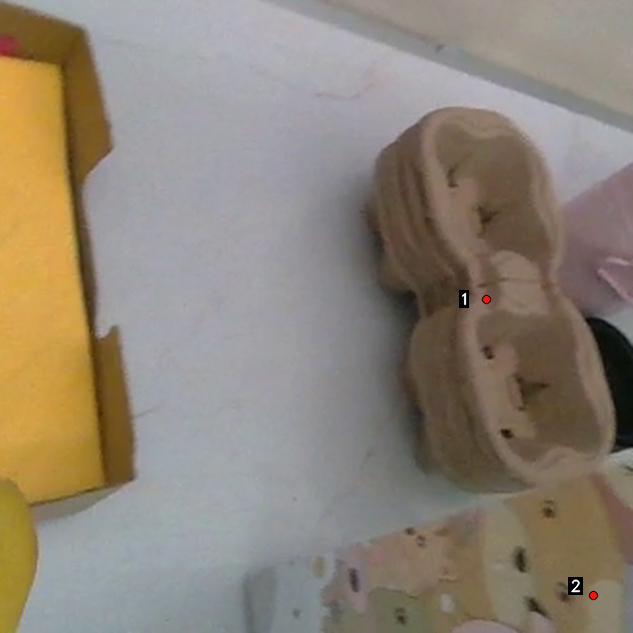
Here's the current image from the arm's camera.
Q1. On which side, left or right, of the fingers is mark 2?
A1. Going by the photo, right.

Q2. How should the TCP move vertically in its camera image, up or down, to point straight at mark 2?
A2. Move down in the image.

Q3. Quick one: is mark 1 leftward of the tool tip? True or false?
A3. false

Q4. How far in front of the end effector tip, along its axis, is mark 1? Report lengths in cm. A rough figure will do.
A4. 29 cm ahead.

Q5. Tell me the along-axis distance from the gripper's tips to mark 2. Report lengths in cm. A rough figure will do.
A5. That'd be 7 cm.

